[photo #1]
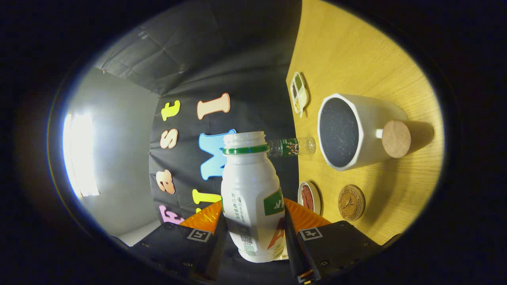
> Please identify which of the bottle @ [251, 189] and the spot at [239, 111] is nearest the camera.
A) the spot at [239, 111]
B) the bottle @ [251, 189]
B) the bottle @ [251, 189]
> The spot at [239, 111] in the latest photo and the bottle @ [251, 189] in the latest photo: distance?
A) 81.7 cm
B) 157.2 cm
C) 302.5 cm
A) 81.7 cm
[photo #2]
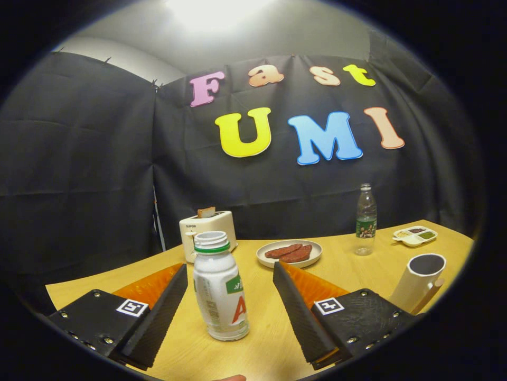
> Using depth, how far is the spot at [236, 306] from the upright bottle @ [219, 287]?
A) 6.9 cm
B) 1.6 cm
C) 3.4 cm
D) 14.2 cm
C) 3.4 cm
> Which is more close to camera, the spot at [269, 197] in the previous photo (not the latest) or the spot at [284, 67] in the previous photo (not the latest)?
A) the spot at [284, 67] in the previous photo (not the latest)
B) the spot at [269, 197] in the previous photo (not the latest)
B) the spot at [269, 197] in the previous photo (not the latest)
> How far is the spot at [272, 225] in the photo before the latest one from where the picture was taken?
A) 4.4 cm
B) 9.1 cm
B) 9.1 cm
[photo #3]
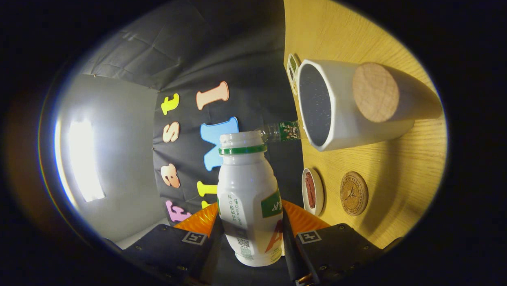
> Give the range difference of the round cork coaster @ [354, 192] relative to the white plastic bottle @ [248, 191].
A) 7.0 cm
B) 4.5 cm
B) 4.5 cm
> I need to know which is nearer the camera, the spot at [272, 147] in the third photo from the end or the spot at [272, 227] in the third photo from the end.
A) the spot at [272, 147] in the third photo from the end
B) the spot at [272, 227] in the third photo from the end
B) the spot at [272, 227] in the third photo from the end
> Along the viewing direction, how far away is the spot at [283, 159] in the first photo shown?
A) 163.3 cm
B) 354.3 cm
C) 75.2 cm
C) 75.2 cm
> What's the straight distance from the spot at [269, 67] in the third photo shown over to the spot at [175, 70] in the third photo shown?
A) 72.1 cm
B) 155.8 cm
A) 72.1 cm
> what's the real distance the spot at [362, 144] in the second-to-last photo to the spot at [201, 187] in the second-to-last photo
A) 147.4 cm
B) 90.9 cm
B) 90.9 cm
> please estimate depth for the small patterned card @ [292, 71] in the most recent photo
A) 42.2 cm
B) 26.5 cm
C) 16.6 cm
A) 42.2 cm
